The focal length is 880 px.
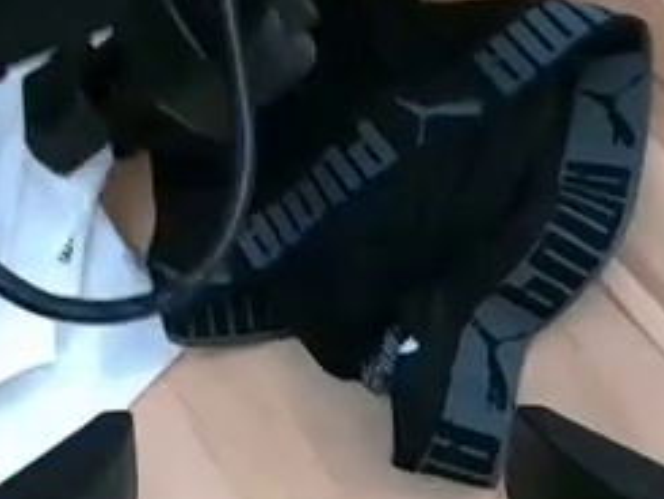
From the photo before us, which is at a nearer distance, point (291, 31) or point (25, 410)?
point (291, 31)

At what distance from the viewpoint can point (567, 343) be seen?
349 millimetres

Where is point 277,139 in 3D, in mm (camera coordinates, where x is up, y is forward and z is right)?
(46, 371, -24)

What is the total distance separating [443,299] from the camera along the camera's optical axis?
0.335 m

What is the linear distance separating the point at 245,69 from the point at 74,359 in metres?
0.188

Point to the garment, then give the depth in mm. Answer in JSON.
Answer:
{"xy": [453, 183], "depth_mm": 345}

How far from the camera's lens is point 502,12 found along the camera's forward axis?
36.6 centimetres

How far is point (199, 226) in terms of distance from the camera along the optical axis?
36.8cm

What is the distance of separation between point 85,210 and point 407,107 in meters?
0.149

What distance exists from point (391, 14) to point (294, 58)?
0.122 metres

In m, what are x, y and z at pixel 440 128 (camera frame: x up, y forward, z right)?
(0.047, 0.351, 0.041)

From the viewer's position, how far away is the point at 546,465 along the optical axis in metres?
0.094

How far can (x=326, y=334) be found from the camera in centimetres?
35.3

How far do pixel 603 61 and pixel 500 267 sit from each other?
9.7 cm

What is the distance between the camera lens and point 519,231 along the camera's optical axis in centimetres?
33.1

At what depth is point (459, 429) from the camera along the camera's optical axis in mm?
331

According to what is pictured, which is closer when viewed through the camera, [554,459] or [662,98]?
[554,459]

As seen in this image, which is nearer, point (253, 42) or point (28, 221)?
point (253, 42)
